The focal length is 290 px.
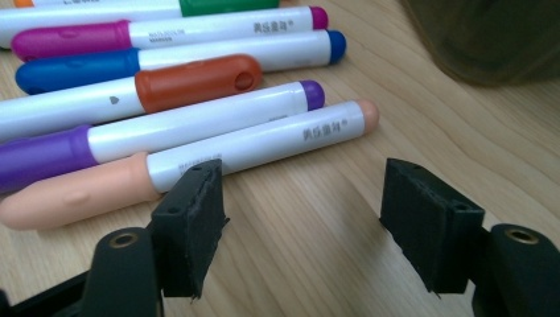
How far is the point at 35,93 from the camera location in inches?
4.40

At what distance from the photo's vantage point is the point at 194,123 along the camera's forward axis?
10.9 centimetres

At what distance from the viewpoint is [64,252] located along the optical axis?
0.325 ft

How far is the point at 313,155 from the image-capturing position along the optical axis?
11.9 cm

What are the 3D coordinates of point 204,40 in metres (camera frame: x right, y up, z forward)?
(-0.033, 0.052, 0.126)

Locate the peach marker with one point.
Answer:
[196,159]

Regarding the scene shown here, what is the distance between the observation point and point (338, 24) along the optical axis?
0.151 metres

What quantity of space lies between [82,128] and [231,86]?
5.7 cm

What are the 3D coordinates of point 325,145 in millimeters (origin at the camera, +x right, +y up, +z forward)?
(19, 5, 119)

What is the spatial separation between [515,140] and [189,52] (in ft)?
0.487

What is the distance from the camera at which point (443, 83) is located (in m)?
0.139

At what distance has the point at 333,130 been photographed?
114 millimetres

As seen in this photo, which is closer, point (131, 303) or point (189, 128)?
point (131, 303)

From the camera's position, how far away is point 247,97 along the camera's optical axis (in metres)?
0.115

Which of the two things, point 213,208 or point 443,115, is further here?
point 443,115

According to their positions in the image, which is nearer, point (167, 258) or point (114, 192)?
point (167, 258)

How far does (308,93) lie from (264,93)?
18 millimetres

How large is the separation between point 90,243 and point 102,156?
31mm
